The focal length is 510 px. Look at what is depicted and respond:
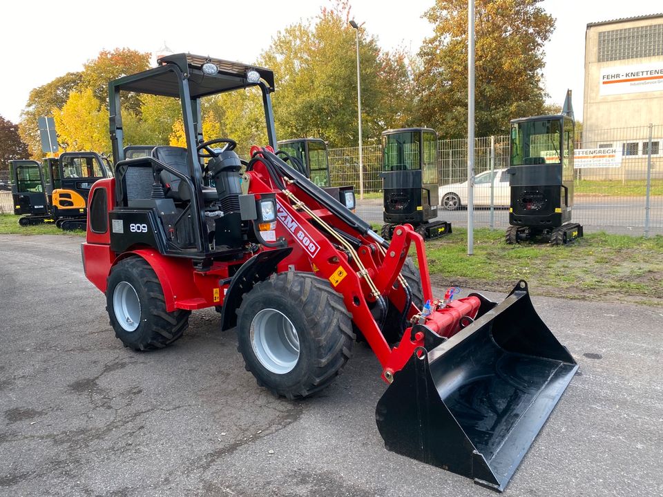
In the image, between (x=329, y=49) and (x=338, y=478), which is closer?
(x=338, y=478)

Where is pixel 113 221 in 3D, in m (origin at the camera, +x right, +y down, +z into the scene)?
(-2.39, -0.30, 5.55)

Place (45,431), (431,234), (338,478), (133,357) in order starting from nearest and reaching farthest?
(338,478)
(45,431)
(133,357)
(431,234)

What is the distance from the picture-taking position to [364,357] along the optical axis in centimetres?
483

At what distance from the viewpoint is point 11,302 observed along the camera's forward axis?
25.8ft

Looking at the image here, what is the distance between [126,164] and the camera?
17.3 feet

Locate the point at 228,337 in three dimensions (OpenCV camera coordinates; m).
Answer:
(-1.16, 1.01, 5.69)

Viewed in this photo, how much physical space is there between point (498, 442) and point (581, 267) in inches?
242

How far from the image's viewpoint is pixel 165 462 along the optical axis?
328 centimetres

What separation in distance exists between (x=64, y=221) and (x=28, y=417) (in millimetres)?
16444

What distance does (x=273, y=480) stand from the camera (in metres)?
3.03

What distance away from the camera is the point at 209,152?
17.5ft

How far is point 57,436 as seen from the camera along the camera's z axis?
3676mm

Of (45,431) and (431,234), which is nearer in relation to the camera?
(45,431)

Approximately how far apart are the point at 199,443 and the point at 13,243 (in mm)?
15324

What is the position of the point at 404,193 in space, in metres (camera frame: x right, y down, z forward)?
(1.77, -1.34, 12.30)

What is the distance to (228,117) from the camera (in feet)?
94.8

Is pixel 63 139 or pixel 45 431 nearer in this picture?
pixel 45 431

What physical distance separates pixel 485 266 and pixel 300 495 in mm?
6627

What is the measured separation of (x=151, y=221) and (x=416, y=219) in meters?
8.14

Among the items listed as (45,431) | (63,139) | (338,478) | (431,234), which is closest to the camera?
(338,478)

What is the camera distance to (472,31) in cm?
884

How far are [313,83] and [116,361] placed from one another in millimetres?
26989
